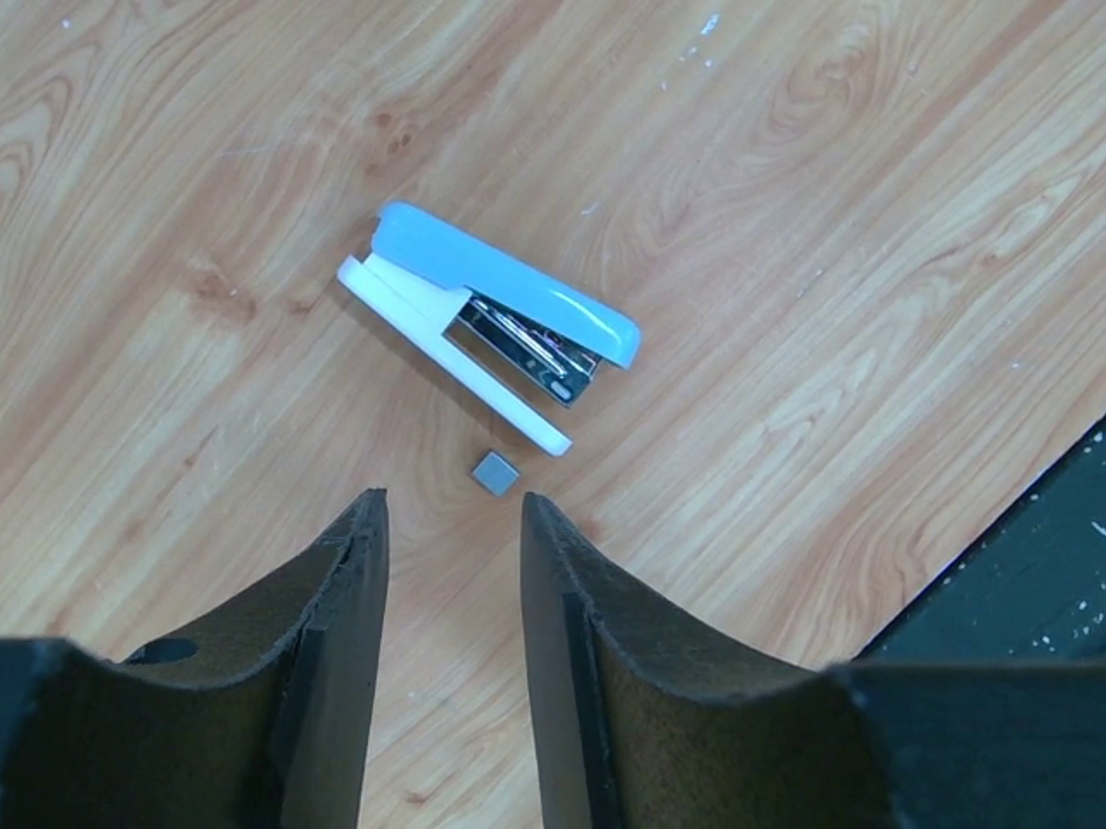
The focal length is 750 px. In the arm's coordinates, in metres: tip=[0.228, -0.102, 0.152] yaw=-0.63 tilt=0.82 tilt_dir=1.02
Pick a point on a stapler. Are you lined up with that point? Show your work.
Stapler: at (438, 280)
Where the gripper would land if it went straight down: (483, 439)
Gap right in the picture ≈ -0.016 m
Gap up in the picture ≈ 0.058 m
Picture right, in the arm's axes = (cos(yaw), sin(yaw)) = (cos(-0.63), sin(-0.63)) = (0.808, -0.589)
Picture up, in the arm's axes = (-sin(yaw), cos(yaw)) = (0.589, 0.808)
Move = gap right × picture right + gap up × picture up = -0.016 × (0.808, -0.589) + 0.058 × (0.589, 0.808) = (0.021, 0.056) m
New position = tip + move = (0.228, -0.102) + (0.021, 0.056) = (0.249, -0.046) m
Length of the move = √(0.021² + 0.056²) = 0.060 m
Lined up (within 0.02 m)? 0.060 ≥ 0.02, so no
